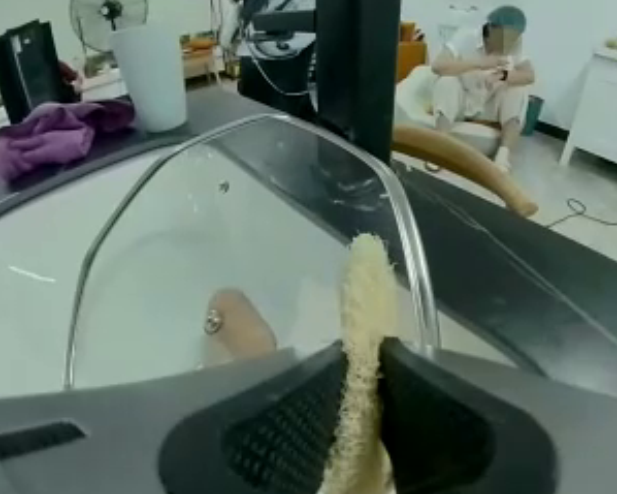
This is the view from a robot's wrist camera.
Operator: I'd like the distance from the camera to point (591, 114).
Robot: 1.2 m
Operator: Compare point (551, 94) with point (203, 71): which one is closer to the camera?
Robot: Point (551, 94)
Operator: How much further from the lens than point (576, 11) is point (547, 104)?
Robot: 0.5 m
